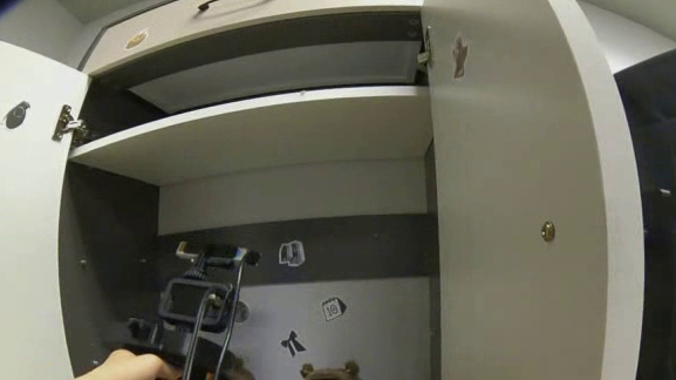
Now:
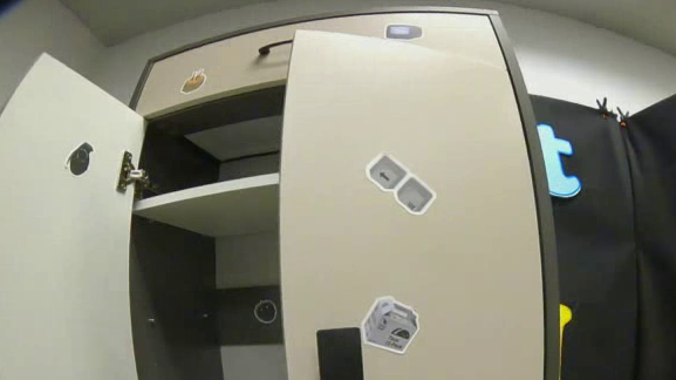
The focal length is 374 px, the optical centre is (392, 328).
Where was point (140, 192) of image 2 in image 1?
[77, 140]
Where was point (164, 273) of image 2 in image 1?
[99, 218]
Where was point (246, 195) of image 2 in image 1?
[171, 133]
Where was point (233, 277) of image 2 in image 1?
[177, 223]
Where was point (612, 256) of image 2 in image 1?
hidden
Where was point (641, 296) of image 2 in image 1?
hidden
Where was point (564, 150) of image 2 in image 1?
hidden
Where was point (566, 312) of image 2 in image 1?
hidden
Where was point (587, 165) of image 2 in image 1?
hidden
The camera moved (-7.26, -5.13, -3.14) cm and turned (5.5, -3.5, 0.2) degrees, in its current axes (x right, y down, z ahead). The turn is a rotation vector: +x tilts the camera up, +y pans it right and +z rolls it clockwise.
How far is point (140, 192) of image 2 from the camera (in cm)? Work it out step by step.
In image 1: (77, 140)
Lens distortion: too large to triangulate
Estimated depth ≈ 39.9 cm
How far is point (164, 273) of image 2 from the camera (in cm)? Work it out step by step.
In image 1: (99, 218)
Lens distortion: too large to triangulate
Estimated depth ≈ 49.5 cm
